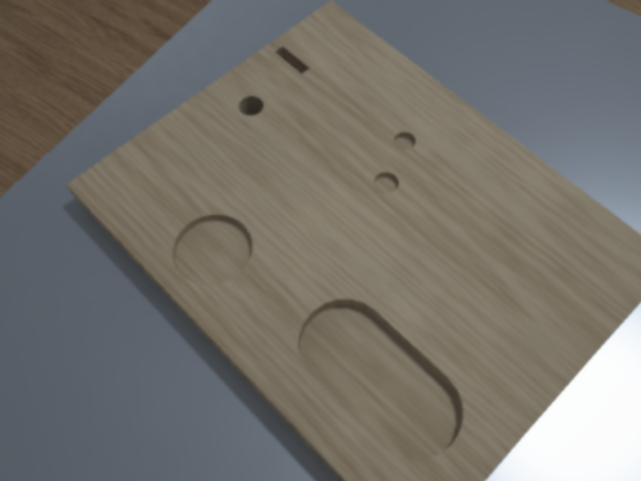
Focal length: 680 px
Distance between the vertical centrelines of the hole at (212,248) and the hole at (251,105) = 3 inches
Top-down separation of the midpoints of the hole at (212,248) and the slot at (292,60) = 4 inches
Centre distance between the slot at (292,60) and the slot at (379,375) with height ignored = 6 inches
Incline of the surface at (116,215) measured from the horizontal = 0 degrees
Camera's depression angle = 62 degrees
